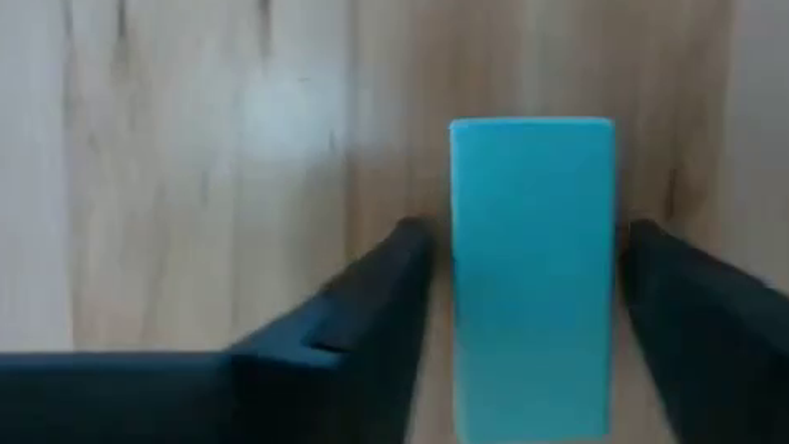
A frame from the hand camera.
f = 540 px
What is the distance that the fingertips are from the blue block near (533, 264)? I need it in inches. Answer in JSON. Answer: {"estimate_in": 0.7}
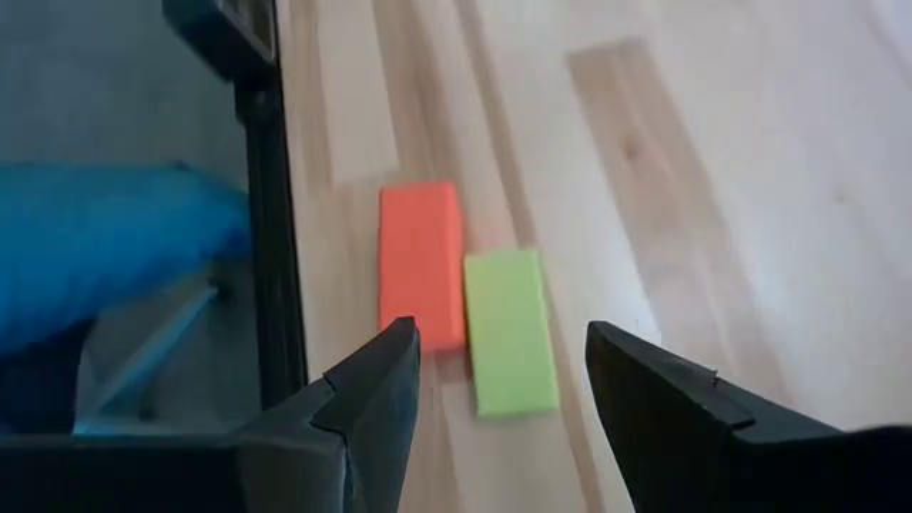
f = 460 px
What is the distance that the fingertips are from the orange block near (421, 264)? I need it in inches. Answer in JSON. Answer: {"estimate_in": 2.6}
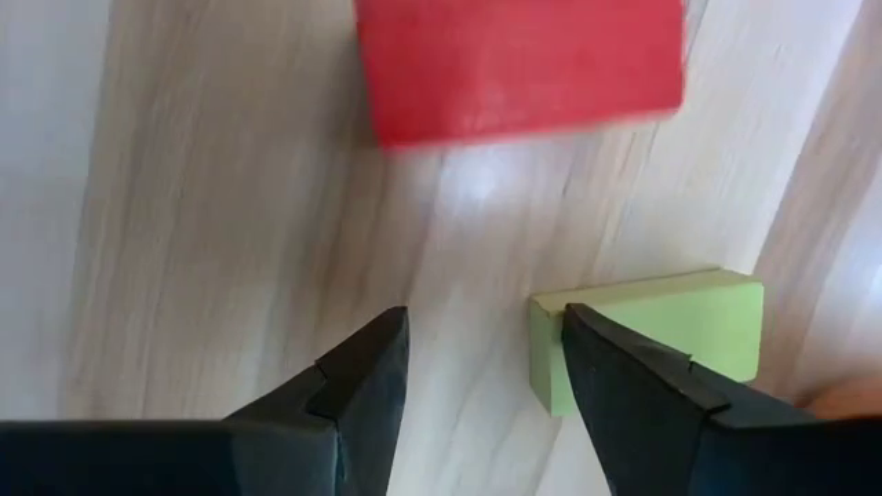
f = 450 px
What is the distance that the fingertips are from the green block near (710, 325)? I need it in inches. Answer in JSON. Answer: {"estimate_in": 2.1}
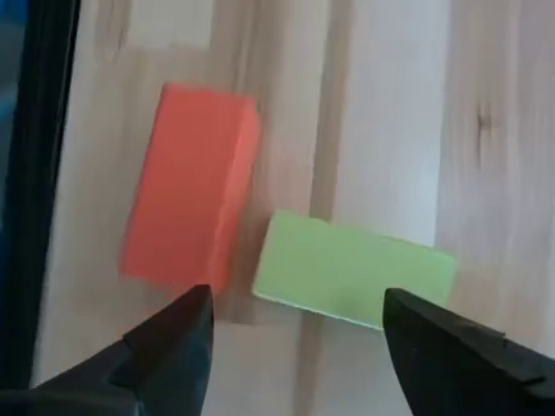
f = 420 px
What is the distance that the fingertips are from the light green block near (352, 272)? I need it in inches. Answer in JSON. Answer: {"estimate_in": 1.1}
